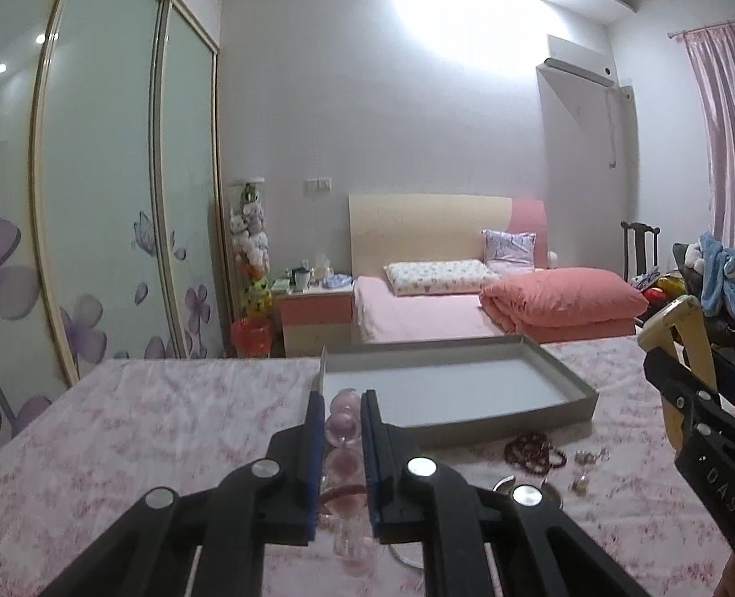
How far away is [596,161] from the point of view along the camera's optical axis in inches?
93.16

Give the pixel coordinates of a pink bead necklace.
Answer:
(340, 437)

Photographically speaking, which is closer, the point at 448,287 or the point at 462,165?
the point at 448,287

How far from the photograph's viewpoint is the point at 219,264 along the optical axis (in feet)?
7.186

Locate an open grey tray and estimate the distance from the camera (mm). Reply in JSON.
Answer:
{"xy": [508, 423], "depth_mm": 324}

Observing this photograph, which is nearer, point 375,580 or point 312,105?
point 375,580

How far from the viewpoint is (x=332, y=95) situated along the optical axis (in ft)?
6.873

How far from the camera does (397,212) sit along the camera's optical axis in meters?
2.273

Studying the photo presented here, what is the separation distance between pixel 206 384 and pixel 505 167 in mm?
2516

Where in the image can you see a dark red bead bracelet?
(536, 451)

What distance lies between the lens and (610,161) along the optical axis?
2379 millimetres

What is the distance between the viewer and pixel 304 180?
222.4 cm

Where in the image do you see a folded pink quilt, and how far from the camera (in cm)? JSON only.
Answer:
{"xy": [564, 302], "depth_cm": 122.8}

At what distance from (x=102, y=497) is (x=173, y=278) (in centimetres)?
144.2

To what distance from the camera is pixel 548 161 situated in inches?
91.92

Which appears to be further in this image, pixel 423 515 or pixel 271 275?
pixel 271 275

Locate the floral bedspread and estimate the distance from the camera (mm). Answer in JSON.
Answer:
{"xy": [119, 446], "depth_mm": 297}

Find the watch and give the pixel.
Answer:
(682, 339)

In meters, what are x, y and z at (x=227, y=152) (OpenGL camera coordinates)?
(-0.950, 1.031, -2.117)

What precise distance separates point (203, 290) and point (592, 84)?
11.819 ft

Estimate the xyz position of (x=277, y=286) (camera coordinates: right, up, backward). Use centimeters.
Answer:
(-55.1, 7.4, -209.0)

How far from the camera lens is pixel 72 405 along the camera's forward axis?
0.355 meters

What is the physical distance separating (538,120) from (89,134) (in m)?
2.849
